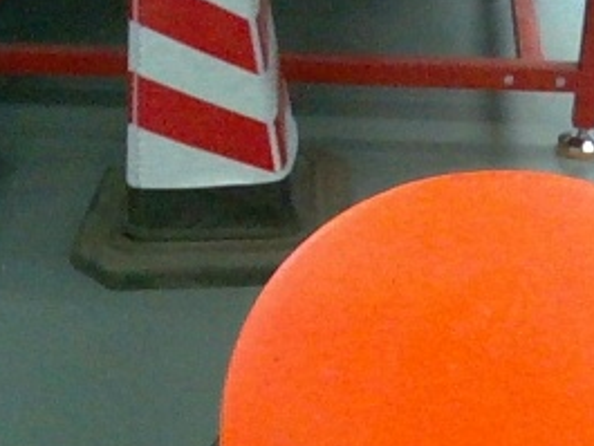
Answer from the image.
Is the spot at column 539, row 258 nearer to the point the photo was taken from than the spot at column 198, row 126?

Yep

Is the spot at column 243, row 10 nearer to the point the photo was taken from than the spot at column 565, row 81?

Yep

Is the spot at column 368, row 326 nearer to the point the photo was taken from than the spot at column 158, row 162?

Yep

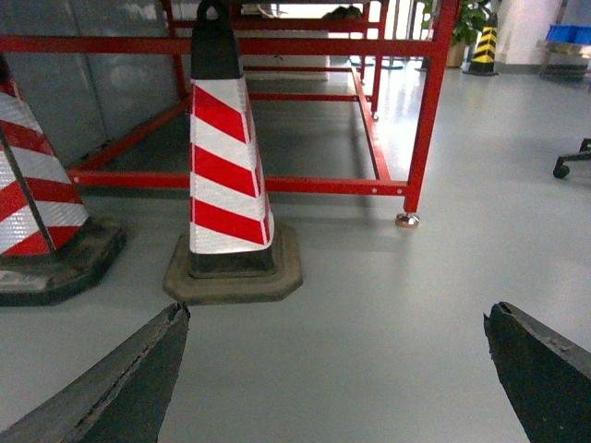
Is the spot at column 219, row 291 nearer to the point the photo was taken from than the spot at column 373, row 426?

Nope

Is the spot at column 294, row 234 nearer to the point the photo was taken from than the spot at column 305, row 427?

Nope

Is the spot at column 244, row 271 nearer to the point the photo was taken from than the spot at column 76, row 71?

Yep

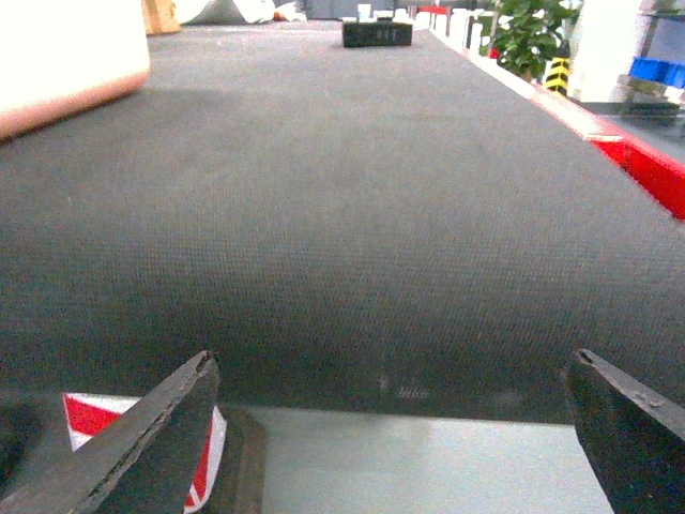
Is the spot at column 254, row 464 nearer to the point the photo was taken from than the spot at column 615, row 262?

Nope

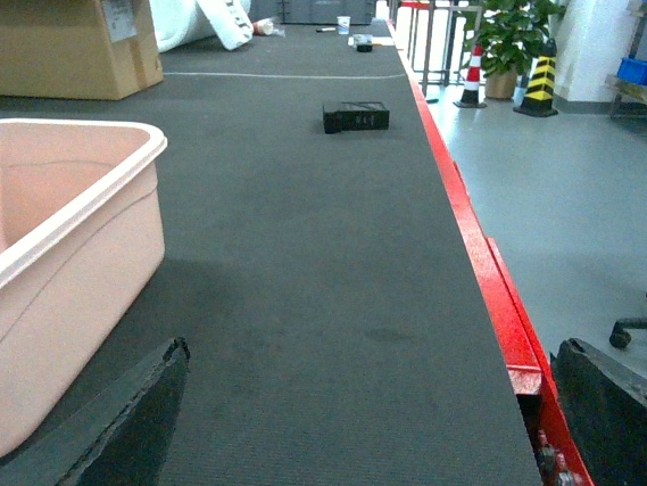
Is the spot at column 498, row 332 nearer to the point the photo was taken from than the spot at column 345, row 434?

Nope

